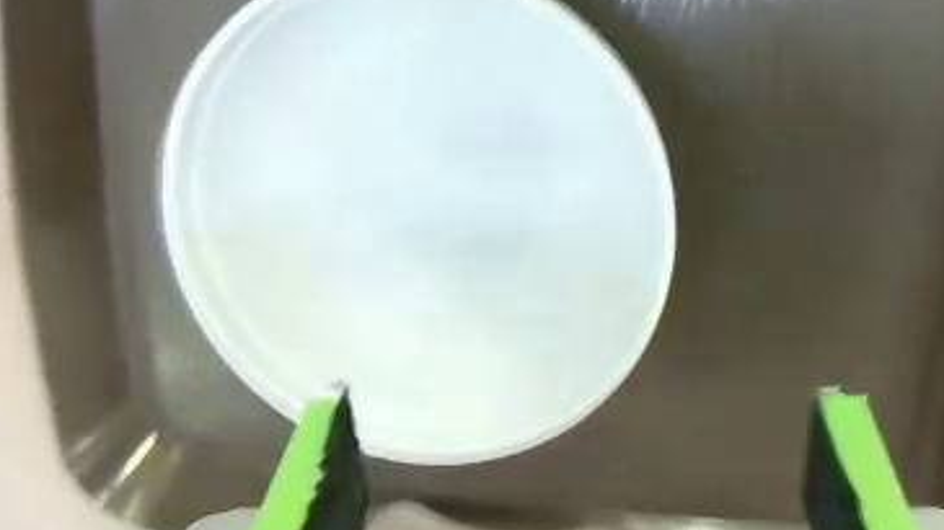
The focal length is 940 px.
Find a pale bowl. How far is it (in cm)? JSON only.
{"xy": [417, 202], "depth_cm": 23.7}
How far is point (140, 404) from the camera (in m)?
0.28
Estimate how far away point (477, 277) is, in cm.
23.8
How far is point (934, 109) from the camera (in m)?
0.23
